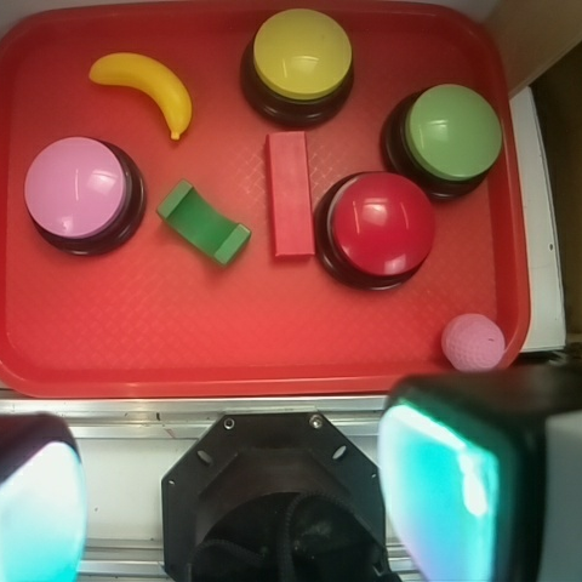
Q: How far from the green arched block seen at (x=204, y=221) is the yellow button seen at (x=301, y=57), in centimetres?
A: About 13.2 cm.
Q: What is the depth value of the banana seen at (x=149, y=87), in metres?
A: About 0.292 m.
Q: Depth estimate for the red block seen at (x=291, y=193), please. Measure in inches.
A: About 11.2 in.
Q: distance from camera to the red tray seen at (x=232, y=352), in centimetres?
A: About 29.2 cm.
